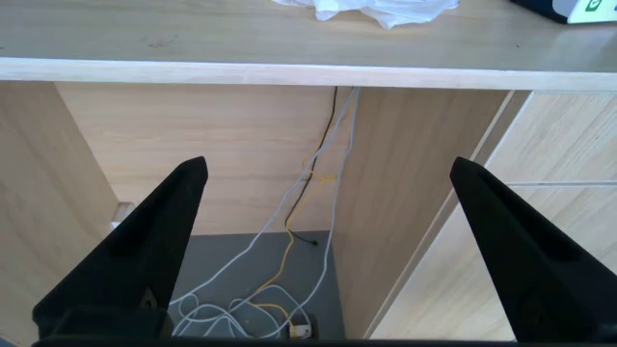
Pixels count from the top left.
what is distance between pixel (195, 241) and pixel (335, 105)
A. 110 cm B. 76 cm
Answer: B
Does pixel (274, 39) or pixel (195, 241) sit farther from the camera?
A. pixel (195, 241) B. pixel (274, 39)
Answer: A
Can you tell me whether pixel (76, 31) or pixel (325, 271) is closer to the camera?
A. pixel (325, 271) B. pixel (76, 31)
Answer: B
Quick one: pixel (217, 291) nearer the lens than pixel (335, 105)?
A. No B. Yes
Answer: A
does the camera sit more than 100 cm from pixel (145, 105)
A. Yes B. No
Answer: B
what is distance between pixel (76, 31) and pixel (325, 271)
A. 187 cm B. 339 cm C. 103 cm D. 57 cm
Answer: C
